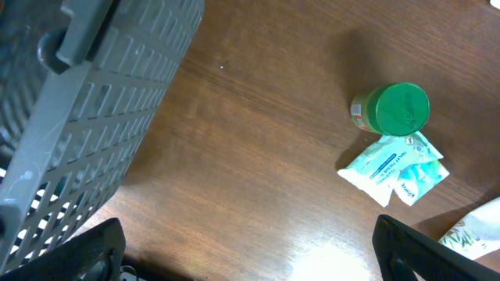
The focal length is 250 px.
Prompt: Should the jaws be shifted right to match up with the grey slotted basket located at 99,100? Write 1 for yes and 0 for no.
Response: 0

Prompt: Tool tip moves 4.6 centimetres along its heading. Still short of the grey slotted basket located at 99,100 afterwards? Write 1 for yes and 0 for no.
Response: 1

